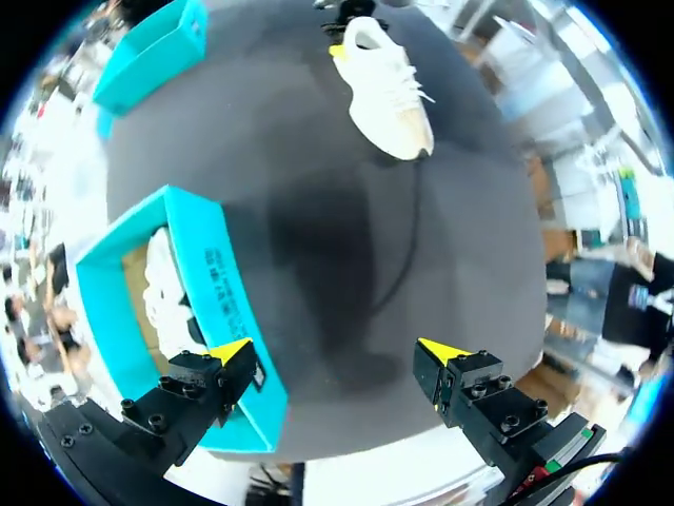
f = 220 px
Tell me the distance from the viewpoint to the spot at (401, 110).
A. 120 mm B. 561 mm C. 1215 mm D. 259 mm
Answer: D.
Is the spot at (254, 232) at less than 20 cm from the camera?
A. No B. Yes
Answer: A.
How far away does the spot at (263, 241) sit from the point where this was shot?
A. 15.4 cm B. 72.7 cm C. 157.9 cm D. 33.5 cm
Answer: D.
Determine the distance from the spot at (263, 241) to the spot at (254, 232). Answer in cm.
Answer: 2.2 cm.
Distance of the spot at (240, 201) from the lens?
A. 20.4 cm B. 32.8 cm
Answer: B.
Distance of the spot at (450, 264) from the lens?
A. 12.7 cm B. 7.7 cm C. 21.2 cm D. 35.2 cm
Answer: D.
